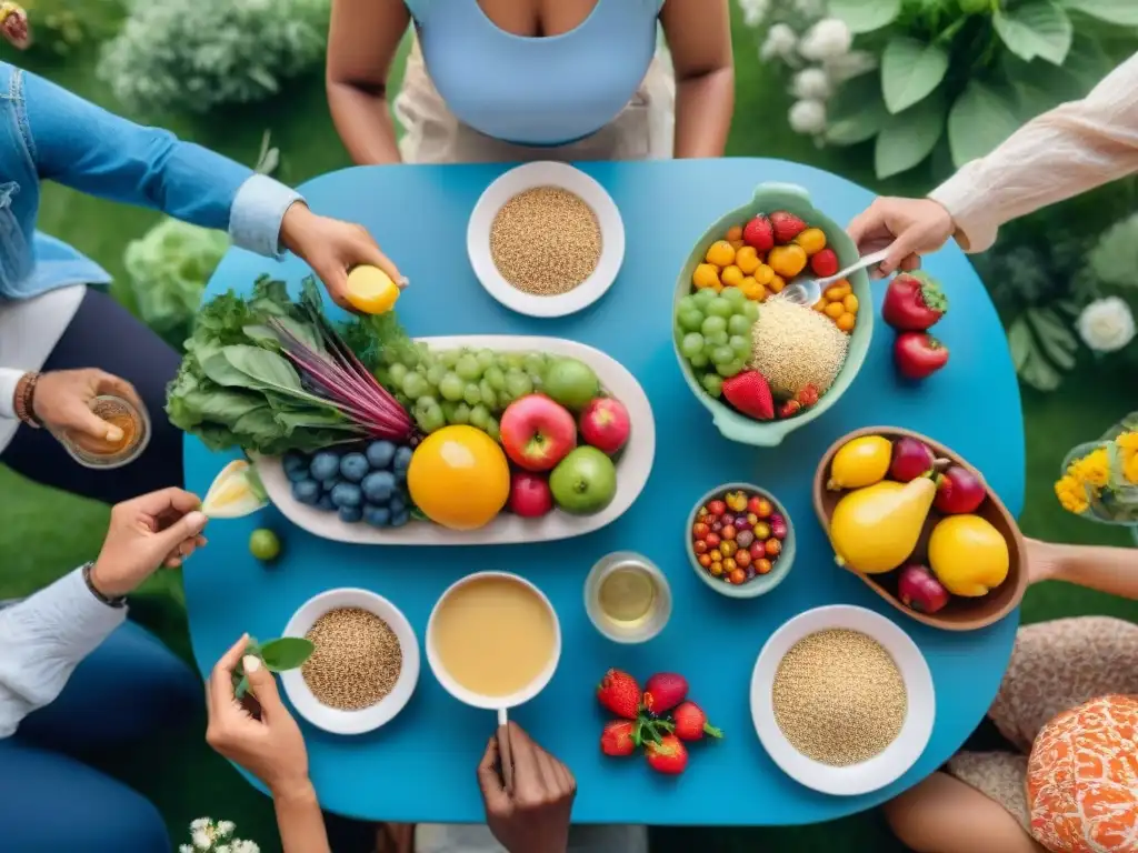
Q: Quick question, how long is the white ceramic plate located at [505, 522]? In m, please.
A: 0.354
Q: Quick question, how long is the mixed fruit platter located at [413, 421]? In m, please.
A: 0.446
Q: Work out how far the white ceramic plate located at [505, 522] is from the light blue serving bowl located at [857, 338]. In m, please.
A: 0.372
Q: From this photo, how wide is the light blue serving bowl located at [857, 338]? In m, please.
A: 0.183
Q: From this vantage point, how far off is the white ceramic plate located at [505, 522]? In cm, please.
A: 114.8
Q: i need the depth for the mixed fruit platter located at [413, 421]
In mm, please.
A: 1137
